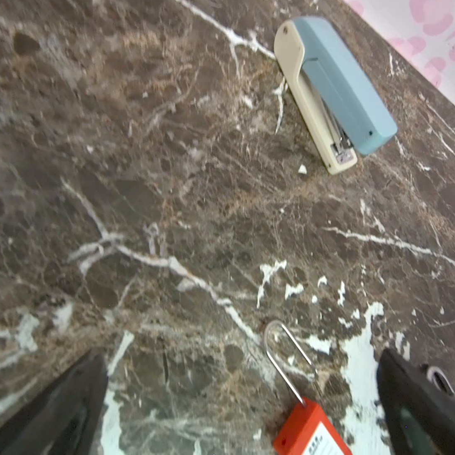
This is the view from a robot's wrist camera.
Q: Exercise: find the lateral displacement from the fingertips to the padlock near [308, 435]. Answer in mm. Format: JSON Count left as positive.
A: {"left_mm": -50}
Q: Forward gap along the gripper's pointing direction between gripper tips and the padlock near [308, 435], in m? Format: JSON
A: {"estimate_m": 0.044}
